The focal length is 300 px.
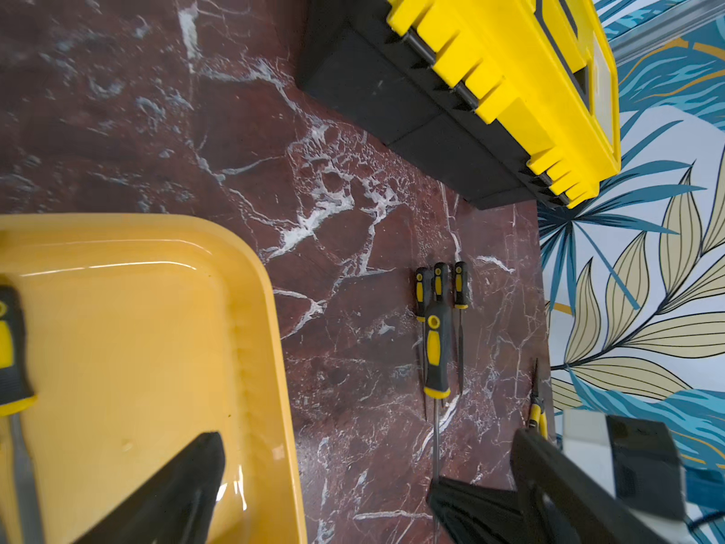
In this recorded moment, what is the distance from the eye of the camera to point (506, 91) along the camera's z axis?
9.22 inches

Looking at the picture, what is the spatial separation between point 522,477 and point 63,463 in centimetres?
23.7

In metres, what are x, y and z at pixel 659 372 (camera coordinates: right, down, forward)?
(0.539, 0.171, 0.545)

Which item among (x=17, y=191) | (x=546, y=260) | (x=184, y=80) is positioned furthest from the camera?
(x=546, y=260)

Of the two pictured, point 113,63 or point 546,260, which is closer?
point 113,63

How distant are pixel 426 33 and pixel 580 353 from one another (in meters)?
0.686

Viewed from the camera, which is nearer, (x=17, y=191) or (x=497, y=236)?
(x=17, y=191)

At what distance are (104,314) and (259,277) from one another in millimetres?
98

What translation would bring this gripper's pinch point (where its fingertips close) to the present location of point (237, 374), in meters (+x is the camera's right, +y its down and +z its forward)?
(-0.095, 0.022, 0.134)

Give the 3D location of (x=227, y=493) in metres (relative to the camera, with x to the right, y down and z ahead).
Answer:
(-0.099, 0.152, 0.225)

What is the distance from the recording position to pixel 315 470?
0.906 ft

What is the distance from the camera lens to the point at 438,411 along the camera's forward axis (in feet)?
1.277

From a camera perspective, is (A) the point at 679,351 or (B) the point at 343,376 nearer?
(B) the point at 343,376

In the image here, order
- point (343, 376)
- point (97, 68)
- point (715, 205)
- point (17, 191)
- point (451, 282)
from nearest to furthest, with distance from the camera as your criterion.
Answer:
point (17, 191)
point (97, 68)
point (343, 376)
point (451, 282)
point (715, 205)

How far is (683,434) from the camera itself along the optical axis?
52.4 centimetres

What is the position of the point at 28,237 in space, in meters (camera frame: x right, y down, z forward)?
(-0.150, -0.015, 0.138)

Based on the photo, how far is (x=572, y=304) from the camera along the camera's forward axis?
2.120 ft

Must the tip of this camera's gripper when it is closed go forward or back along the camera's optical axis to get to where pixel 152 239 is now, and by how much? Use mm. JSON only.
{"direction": "forward", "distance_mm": 84}

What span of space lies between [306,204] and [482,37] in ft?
0.598

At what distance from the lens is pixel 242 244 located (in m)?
0.183

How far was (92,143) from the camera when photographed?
0.195 m

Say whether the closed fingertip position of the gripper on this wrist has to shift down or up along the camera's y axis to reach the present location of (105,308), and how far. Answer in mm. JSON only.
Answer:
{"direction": "up", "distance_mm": 29}

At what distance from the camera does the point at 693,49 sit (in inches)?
19.44

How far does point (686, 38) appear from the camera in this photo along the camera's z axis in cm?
50.0

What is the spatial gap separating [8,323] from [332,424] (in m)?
0.232

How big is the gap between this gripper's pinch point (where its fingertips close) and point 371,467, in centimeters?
26.2

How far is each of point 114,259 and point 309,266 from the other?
0.142m
